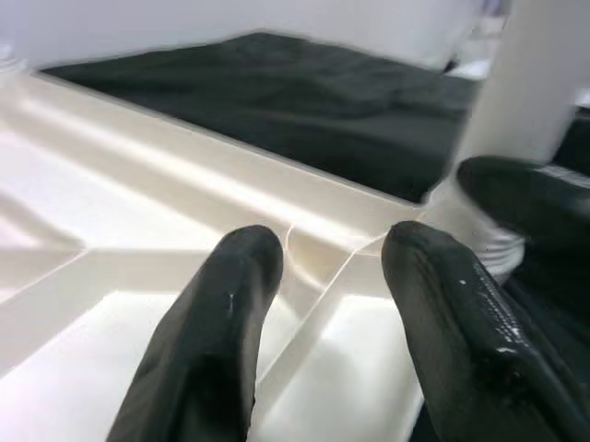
How far back from the lens is the point at (x=545, y=17) (millimetres)? A rough figure will do. Don't use digits.
One hundred nineteen millimetres.

Between the point at (x=126, y=111) and the point at (x=476, y=111), how far is it (millimetres)? A rough figure will do. Don't use digits.
Two hundred thirty-eight millimetres.

Work out whether the point at (x=126, y=111) or the point at (x=346, y=344) is the more distant one.
The point at (x=126, y=111).

does the point at (x=530, y=184) exceed 200 millimetres in distance from the camera
Answer yes or no.
No.

Of the point at (x=283, y=188) and the point at (x=400, y=97), which sits deeper in the scene?
The point at (x=400, y=97).

